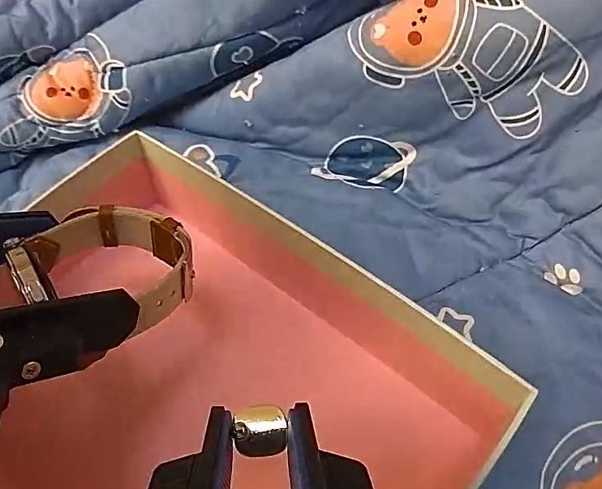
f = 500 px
### Range to the spot at pixel column 123, row 414?
18.2 cm.

### At what distance from the camera does the spot at pixel column 54, row 453 appear?
17.0 cm.

### Tell me how far into the scene the spot at pixel column 531, row 268 sits, measured from the camera.
22.8 cm.

